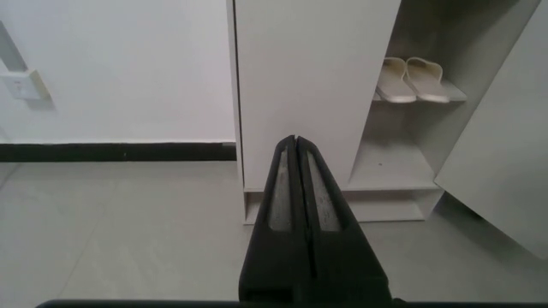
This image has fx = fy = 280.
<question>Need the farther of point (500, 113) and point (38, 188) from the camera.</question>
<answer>Point (38, 188)</answer>
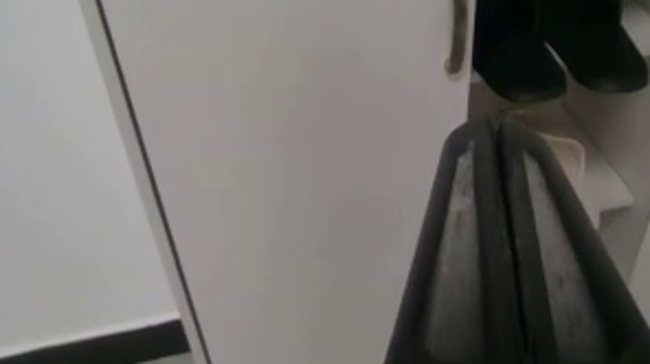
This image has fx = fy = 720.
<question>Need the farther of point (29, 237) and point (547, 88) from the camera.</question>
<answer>Point (29, 237)</answer>
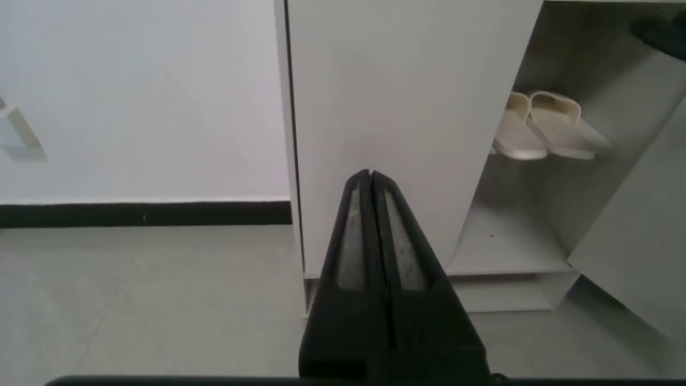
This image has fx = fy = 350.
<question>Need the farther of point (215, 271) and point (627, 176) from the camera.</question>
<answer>Point (215, 271)</answer>
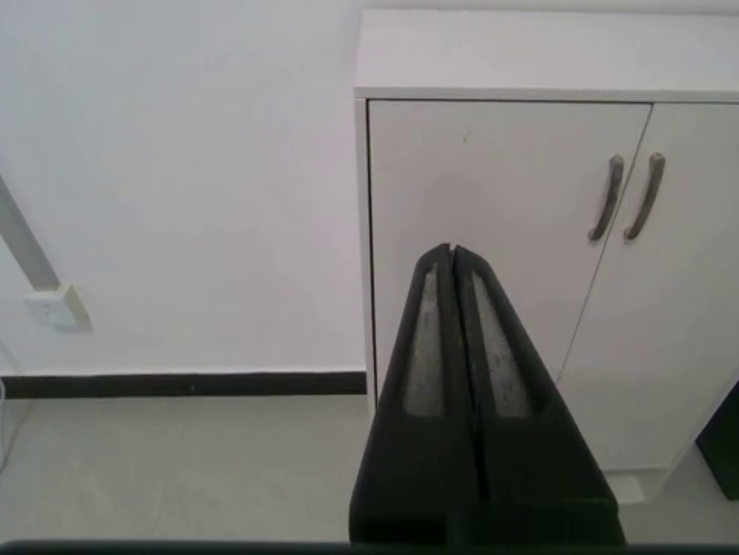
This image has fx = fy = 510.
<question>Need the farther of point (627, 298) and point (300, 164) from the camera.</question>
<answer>Point (300, 164)</answer>
